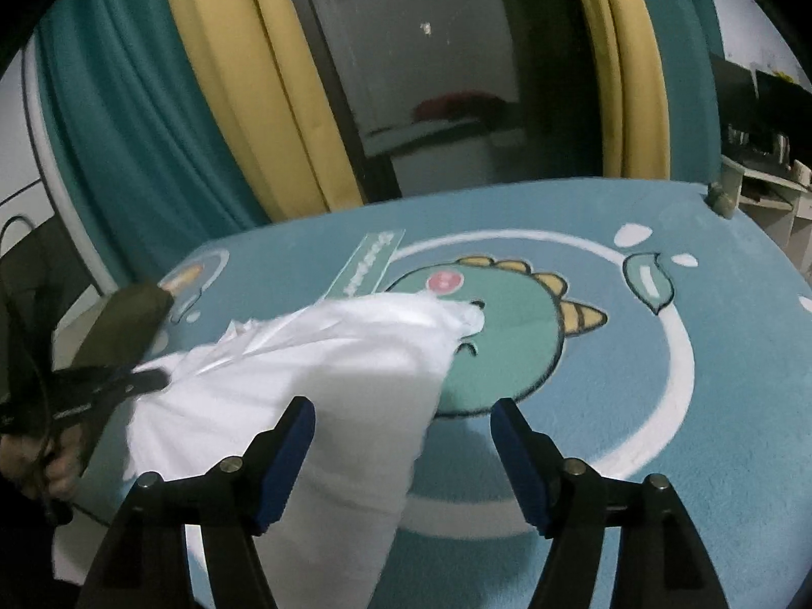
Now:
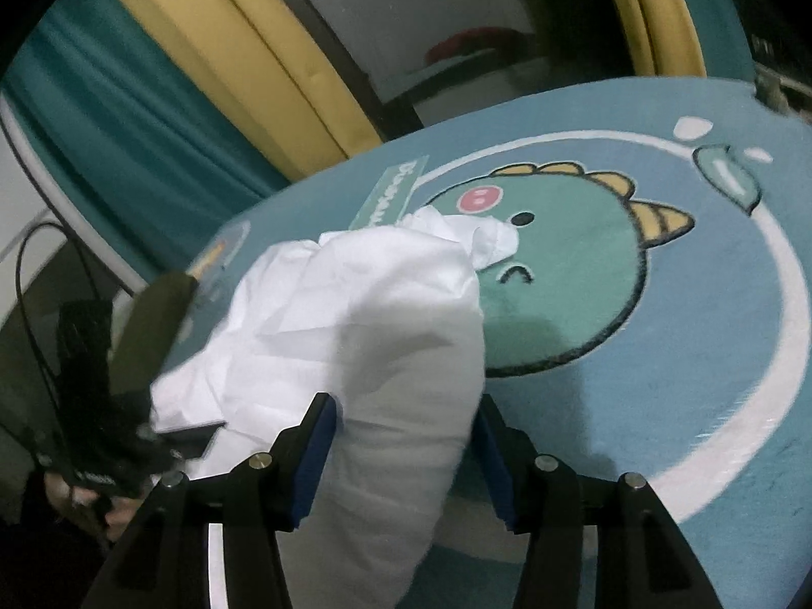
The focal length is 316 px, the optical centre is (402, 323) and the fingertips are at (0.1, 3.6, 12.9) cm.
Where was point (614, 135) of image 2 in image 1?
[562, 238]
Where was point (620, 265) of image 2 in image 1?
[542, 347]
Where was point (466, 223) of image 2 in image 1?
[433, 302]
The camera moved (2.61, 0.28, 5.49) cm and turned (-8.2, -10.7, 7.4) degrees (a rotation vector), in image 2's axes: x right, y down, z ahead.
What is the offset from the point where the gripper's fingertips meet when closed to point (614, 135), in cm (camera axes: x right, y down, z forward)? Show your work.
Same point in image 1: (562, 238)
Lens distortion: too large to triangulate
Depth by eye ≈ 16.7 cm
Right of the camera ≈ 16.0 cm
Down from the camera ≈ -14.3 cm
Offset = (right, down, depth) - fingertips = (16.0, -14.3, 16.7) - (0.1, 3.6, 12.9) = (15.9, -17.9, 3.8) cm
Between the fingers? no
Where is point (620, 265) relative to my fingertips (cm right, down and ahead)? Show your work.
Same point in image 1: (542, 347)
Lens distortion: too large to triangulate
Depth by eye ≈ 11.6 cm
Right of the camera ≈ 9.8 cm
Down from the camera ≈ -2.6 cm
Offset = (right, down, depth) - fingertips = (9.8, -2.6, 11.6) - (0.1, 3.6, 12.9) = (9.7, -6.2, -1.3) cm
Between the fingers? no
